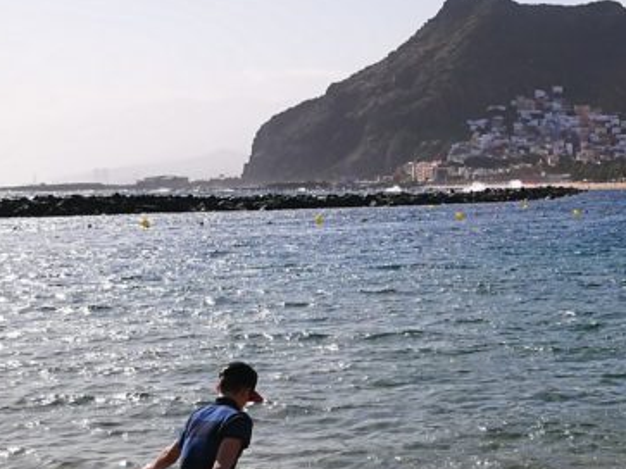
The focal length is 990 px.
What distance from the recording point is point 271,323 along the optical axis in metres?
26.9

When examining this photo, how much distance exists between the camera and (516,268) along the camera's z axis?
40658mm

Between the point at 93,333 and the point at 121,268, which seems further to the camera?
the point at 121,268

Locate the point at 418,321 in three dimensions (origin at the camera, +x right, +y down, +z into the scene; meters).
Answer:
(2.71, 2.24, 25.52)

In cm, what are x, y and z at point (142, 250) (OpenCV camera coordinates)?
(-945, 109, 6201)

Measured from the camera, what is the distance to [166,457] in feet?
25.0

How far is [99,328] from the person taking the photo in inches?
1102

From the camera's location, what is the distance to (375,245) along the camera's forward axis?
194 ft

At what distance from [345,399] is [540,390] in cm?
319

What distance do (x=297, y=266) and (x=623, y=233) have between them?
25.4m

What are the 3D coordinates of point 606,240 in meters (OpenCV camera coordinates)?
(16.93, 0.30, 55.88)

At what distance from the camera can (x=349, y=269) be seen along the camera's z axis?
144 ft

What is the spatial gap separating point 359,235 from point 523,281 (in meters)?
36.1

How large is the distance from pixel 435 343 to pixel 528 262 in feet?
74.2

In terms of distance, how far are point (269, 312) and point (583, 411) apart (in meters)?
15.9

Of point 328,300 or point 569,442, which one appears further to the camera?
point 328,300

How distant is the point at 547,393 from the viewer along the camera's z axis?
51.0ft

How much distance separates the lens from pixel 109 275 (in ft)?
153

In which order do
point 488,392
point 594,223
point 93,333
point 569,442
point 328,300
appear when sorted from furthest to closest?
1. point 594,223
2. point 328,300
3. point 93,333
4. point 488,392
5. point 569,442

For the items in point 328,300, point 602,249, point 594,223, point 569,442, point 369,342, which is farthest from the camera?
point 594,223

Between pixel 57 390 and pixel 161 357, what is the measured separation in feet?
11.9

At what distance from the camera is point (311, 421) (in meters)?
15.0

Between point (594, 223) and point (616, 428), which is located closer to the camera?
point (616, 428)
